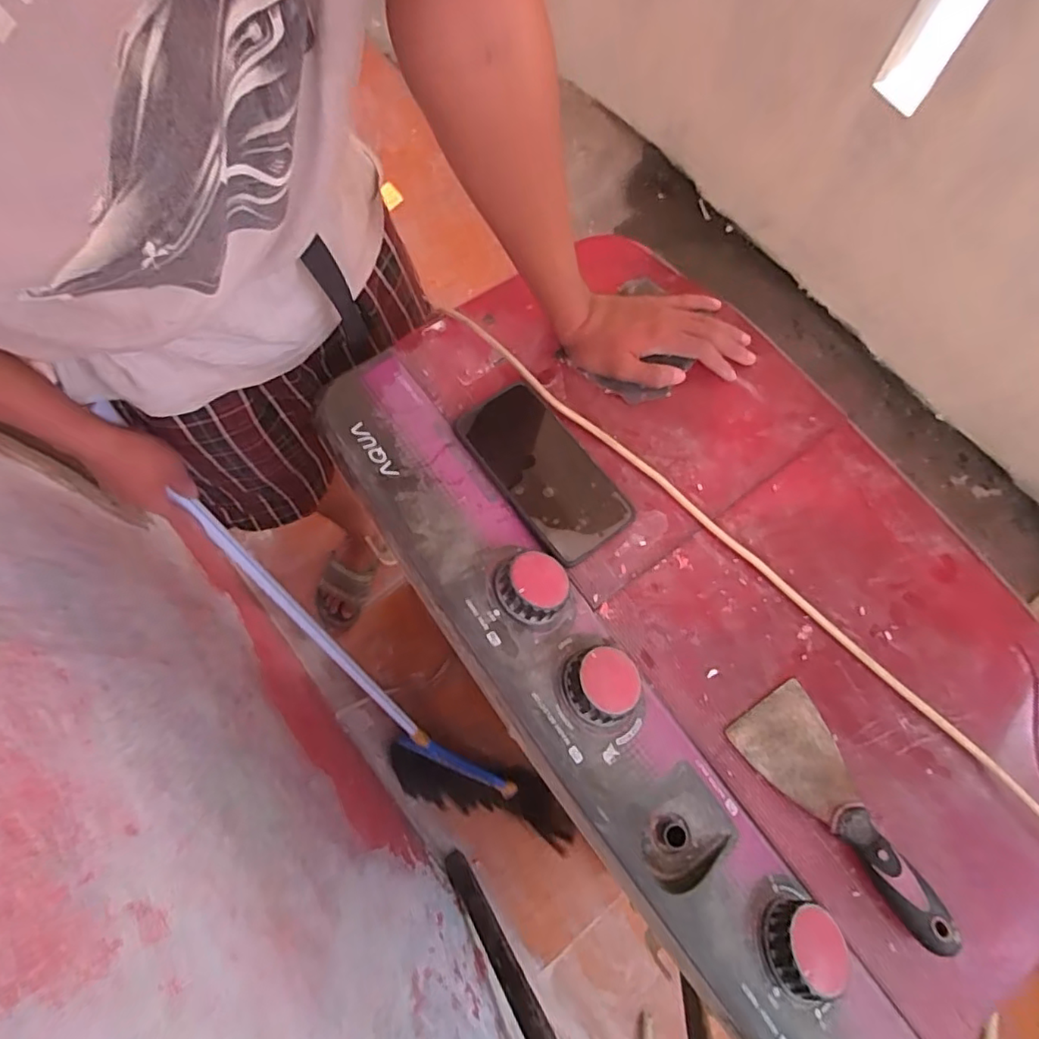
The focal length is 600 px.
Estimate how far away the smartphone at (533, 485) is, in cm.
52.3
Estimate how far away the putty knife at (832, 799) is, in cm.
44.0
